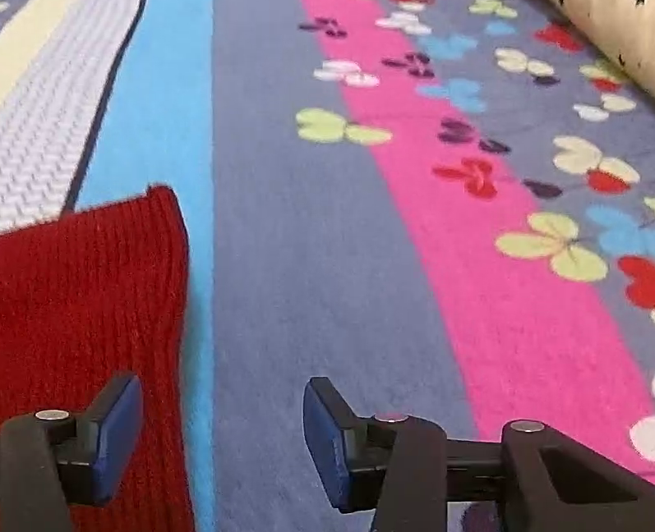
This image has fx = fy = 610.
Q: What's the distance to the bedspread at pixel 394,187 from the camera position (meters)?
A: I'd estimate 0.429 meters.
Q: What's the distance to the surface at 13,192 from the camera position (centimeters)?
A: Close to 41.1 centimeters.
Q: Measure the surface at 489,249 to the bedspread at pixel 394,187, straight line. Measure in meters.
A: Roughly 0.085 meters.
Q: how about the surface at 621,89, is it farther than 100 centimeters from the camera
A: No.
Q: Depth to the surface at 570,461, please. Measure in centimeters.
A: It's roughly 8.5 centimeters from the lens.
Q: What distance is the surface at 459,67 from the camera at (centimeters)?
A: Somewhere near 61.7 centimeters.
